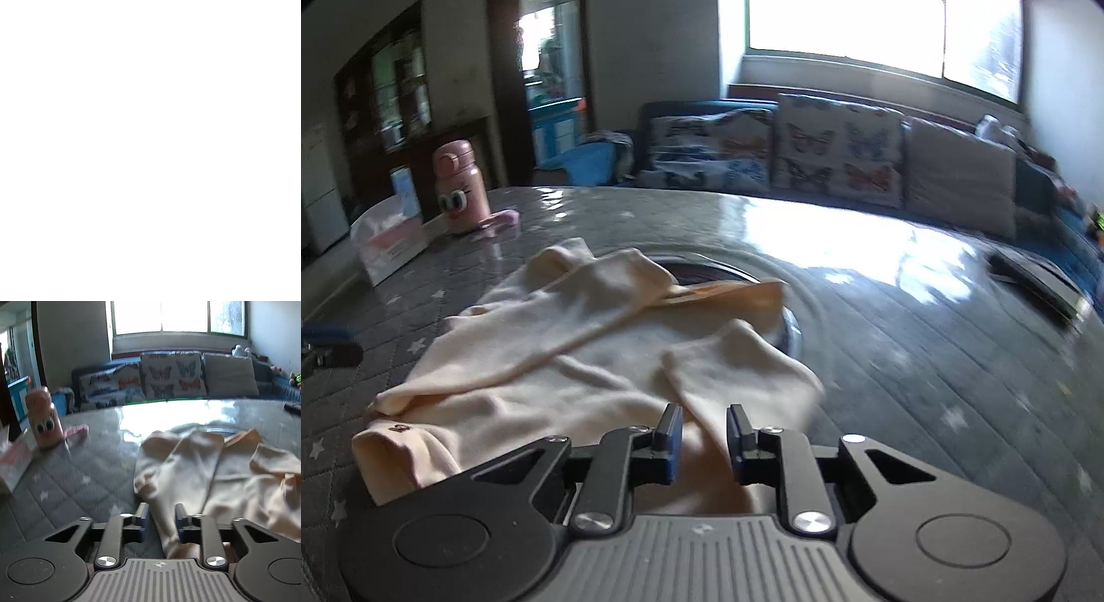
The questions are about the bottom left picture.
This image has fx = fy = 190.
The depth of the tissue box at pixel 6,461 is 0.307 m.
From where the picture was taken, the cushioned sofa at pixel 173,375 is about 1.712 m away.
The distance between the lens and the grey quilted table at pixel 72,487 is 0.317 m.
